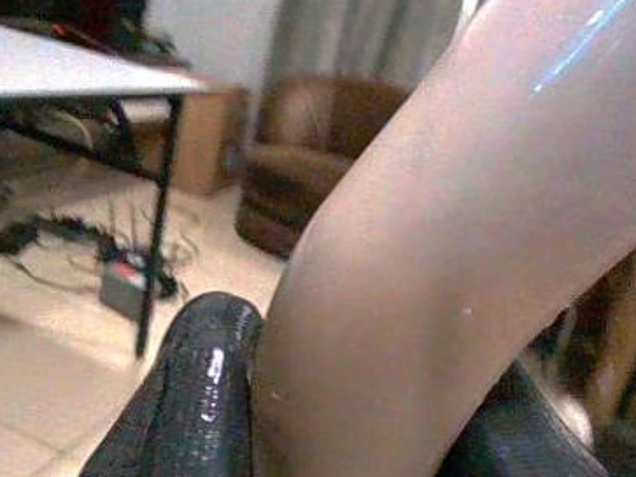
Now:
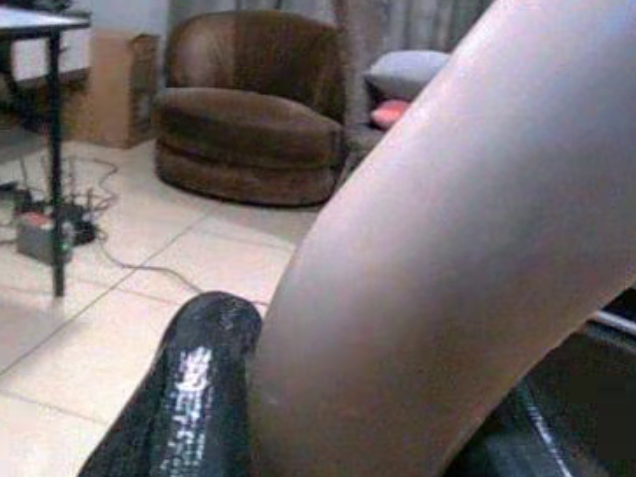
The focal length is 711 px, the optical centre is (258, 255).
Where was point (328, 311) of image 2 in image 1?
moved
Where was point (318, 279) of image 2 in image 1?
moved
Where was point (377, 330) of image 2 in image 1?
moved
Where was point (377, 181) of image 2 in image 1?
moved
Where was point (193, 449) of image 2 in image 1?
on the gripper
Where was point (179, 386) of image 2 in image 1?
on the gripper
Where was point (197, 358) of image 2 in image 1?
on the gripper
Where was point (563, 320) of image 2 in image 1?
on the gripper
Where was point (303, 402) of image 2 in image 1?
on the gripper
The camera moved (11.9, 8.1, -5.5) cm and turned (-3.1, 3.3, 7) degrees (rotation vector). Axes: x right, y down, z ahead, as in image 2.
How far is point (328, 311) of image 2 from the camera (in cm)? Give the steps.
Same point in image 1: it moved, so can't triangulate
Depth by eye ≈ 6.2 cm
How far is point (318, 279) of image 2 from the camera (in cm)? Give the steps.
Same point in image 1: it moved, so can't triangulate
Depth by eye ≈ 6.2 cm
